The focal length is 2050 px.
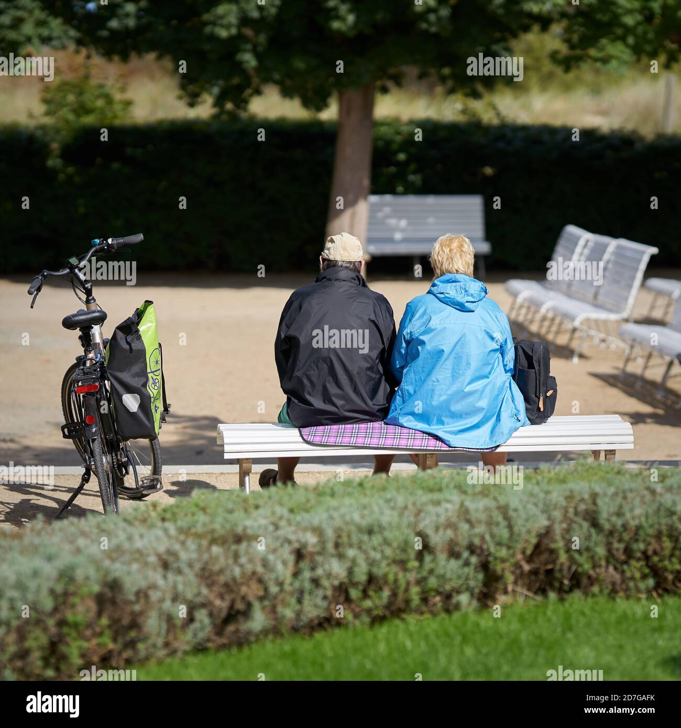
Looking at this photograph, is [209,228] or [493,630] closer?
[493,630]

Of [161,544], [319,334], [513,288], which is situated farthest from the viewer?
[513,288]

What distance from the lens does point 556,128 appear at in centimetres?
3397

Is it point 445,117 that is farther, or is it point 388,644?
point 445,117

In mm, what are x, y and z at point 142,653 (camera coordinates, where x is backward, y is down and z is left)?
(-7277, 1026, 703)

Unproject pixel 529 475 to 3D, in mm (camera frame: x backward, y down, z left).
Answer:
(-9422, 511, -867)

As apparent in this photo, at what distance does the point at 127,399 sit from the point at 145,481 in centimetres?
105

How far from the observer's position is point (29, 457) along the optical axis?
14078 millimetres

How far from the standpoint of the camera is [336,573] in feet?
25.6

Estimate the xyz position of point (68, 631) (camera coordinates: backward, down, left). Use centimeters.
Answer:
(-694, 91, 92)

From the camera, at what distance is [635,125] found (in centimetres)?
5969

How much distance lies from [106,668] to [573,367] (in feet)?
42.1

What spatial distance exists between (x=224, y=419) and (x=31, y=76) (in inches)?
2315

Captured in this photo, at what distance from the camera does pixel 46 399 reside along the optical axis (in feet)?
56.8

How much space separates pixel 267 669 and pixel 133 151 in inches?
992

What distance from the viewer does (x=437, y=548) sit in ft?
26.7

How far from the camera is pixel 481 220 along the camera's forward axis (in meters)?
32.0

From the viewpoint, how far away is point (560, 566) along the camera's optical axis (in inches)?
338

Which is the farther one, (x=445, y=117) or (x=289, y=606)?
(x=445, y=117)

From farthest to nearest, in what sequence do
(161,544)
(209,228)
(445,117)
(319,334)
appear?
(445,117) > (209,228) > (319,334) > (161,544)

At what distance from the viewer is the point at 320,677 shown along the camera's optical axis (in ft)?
23.6

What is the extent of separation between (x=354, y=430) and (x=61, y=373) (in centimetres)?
898
